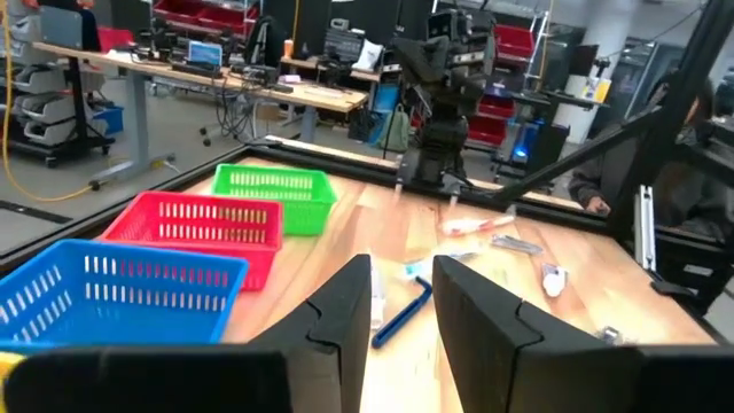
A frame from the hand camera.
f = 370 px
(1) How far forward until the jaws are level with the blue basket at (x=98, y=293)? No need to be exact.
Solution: 7 in
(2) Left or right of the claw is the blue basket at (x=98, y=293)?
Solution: left
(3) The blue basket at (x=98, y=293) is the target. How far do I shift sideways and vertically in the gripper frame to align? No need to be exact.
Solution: left 10 in, down 5 in
